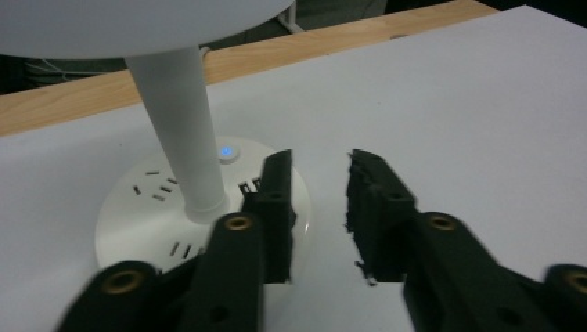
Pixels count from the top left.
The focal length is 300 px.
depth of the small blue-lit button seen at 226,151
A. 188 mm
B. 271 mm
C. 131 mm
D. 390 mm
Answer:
A.
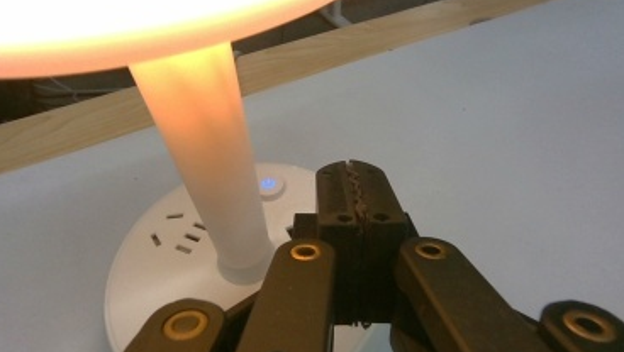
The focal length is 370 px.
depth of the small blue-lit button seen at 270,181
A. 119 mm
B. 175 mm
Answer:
B.
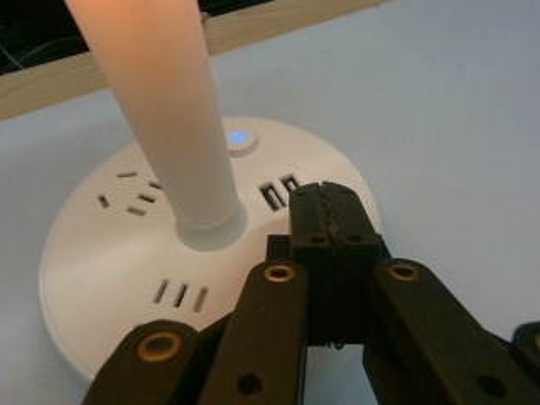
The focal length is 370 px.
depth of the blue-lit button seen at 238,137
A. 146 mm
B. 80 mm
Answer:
A.
